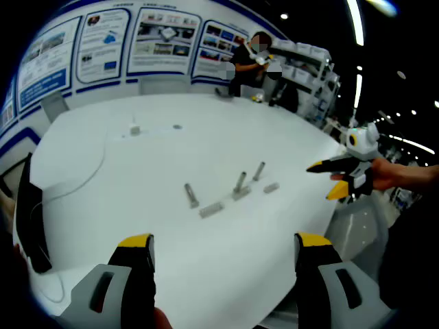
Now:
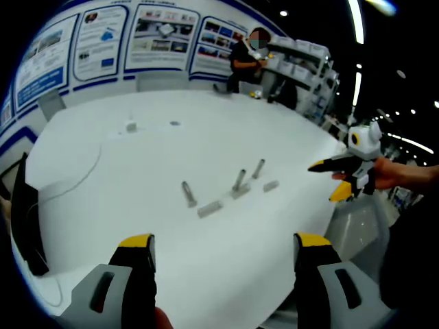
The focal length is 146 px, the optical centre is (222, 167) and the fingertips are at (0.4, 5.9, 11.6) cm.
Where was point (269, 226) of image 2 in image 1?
[270, 227]
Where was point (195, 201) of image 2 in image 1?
[197, 202]
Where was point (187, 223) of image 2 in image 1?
[188, 223]
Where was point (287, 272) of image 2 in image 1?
[288, 272]
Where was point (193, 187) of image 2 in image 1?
[195, 189]
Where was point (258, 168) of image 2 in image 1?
[259, 170]
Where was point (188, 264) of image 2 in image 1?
[189, 263]
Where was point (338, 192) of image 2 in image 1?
[335, 191]
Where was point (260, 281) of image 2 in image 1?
[260, 282]
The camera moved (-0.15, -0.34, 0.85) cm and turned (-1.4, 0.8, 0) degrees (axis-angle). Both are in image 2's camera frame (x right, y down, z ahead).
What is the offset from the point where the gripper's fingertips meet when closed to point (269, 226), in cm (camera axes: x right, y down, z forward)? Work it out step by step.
Same point in image 1: (270, 227)
Lens distortion: small
Corrected for the turn = (270, 227) rotated by (1.4, -0.8, 0) degrees = (267, 223)
Shift in y = 223 − 226 = -3 px, too small to triangulate
Estimated depth ≈ 27.5 cm
Right of the camera ≈ 9.9 cm
Down from the camera ≈ 12.2 cm
From the fingertips = (right, down, depth) − fingertips = (9.9, 12.2, 27.5) − (0.4, 5.9, 11.6) = (9.5, 6.3, 15.9) cm
Between the fingers? no
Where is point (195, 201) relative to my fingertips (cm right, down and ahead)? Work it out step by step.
Same point in image 1: (197, 202)
Lens distortion: small
Corrected for the turn = (197, 202) rotated by (1.4, -0.8, 0) degrees = (195, 198)
Shift in y = 198 − 201 = -3 px, too small to triangulate
Estimated depth ≈ 27.4 cm
Right of the camera = (x − centre x) × depth ÷ focal length = (195 − 222) × 27.4 ÷ 146 = -5.1 cm
Down from the camera = (y − centre y) × depth ÷ focal length = (201 − 167) × 27.4 ÷ 146 = 6.4 cm
From the fingertips = (right, down, depth) − fingertips = (-5.1, 6.4, 27.4) − (0.4, 5.9, 11.6) = (-5.5, 0.5, 15.8) cm
Between the fingers? no
